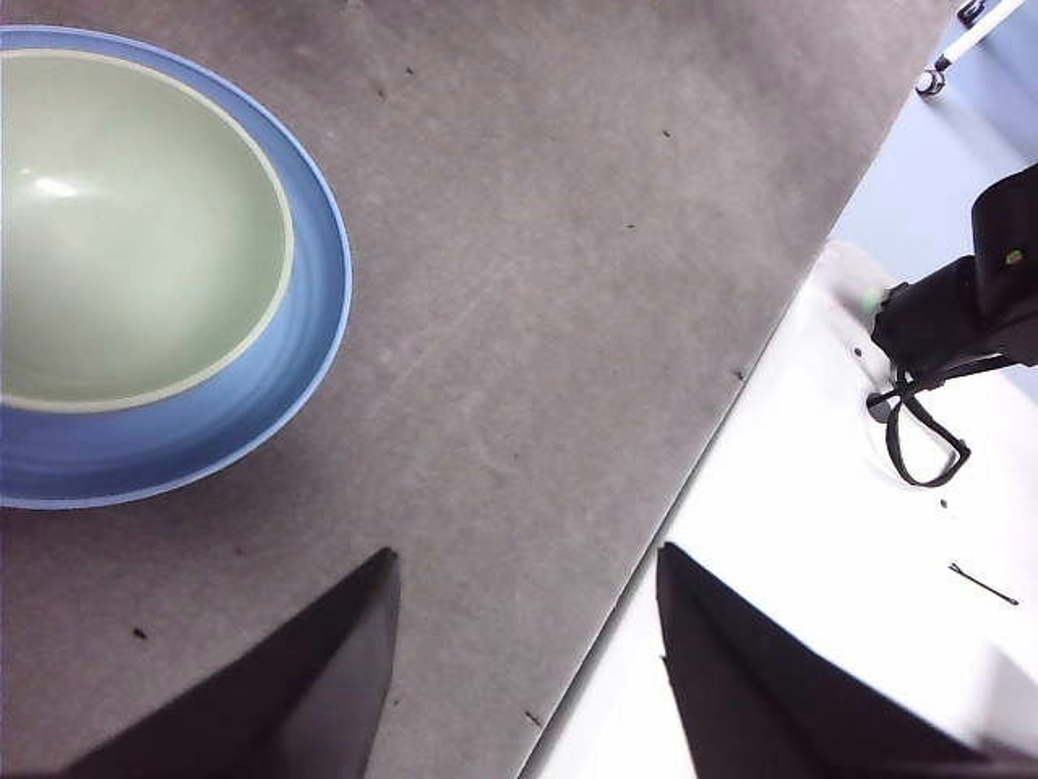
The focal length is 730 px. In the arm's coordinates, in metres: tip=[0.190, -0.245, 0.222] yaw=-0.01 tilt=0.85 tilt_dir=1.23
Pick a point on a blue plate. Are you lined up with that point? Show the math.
Blue plate: at (62, 461)
Going straight down, the gripper lands at: (359, 664)
Gap right in the picture ≈ -0.107 m
Gap up in the picture ≈ 0.055 m
Picture right, in the arm's axes = (cos(yaw), sin(yaw)) = (cos(-0.01), sin(-0.01)) = (1.000, -0.010)
Picture up, in the arm's axes = (-sin(yaw), cos(yaw)) = (0.010, 1.000)
Move = gap right × picture right + gap up × picture up = -0.107 × (1.000, -0.010) + 0.055 × (0.010, 1.000) = (-0.106, 0.056) m
New position = tip + move = (0.190, -0.245) + (-0.106, 0.056) = (0.084, -0.189) m
Length of the move = √((-0.106)² + 0.056²) = 0.120 m
Lined up (within 0.02 m)? 0.120 ≥ 0.02, so no
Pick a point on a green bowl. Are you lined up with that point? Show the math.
Green bowl: at (146, 260)
Going straight down, the gripper lands at: (359, 664)
Gap right in the picture ≈ -0.099 m
Gap up in the picture ≈ 0.139 m
Picture right, in the arm's axes = (cos(yaw), sin(yaw)) = (cos(-0.01), sin(-0.01)) = (1.000, -0.010)
Picture up, in the arm's axes = (-sin(yaw), cos(yaw)) = (0.010, 1.000)
Move = gap right × picture right + gap up × picture up = -0.099 × (1.000, -0.010) + 0.139 × (0.010, 1.000) = (-0.098, 0.140) m
New position = tip + move = (0.190, -0.245) + (-0.098, 0.140) = (0.092, -0.105) m
Length of the move = √((-0.098)² + 0.140²) = 0.171 m
Lined up (within 0.02 m)? 0.171 ≥ 0.02, so no
